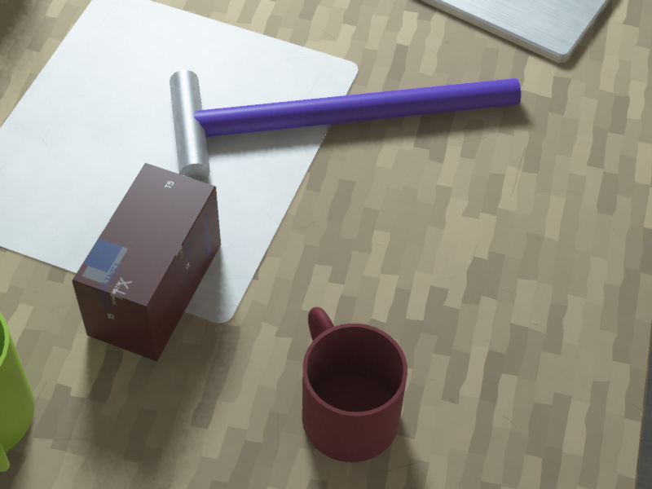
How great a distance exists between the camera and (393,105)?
1092mm

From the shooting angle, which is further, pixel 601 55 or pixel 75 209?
pixel 601 55

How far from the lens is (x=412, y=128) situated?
110.7 centimetres

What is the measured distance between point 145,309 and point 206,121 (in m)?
0.239

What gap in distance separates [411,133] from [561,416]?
0.998 feet

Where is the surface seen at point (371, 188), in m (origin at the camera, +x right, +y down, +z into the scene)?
(0.040, -0.049, 1.066)

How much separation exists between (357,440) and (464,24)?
1.576 ft

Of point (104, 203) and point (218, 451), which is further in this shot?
point (104, 203)

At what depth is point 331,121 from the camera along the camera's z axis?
1.091m

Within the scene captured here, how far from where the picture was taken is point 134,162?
1.076 meters

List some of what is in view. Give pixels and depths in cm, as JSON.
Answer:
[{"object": "hammer", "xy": [314, 112], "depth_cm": 108.4}, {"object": "mug", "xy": [352, 385], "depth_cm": 95.0}]

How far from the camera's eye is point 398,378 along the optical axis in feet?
2.965

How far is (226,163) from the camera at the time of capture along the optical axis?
107.7 centimetres

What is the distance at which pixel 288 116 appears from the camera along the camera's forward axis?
3.550 feet

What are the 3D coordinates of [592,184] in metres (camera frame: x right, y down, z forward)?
(0.237, -0.053, 1.074)

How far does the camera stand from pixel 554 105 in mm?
1127

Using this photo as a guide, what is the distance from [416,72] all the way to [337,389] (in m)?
0.350

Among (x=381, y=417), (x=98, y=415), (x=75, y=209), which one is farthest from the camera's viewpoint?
(x=75, y=209)
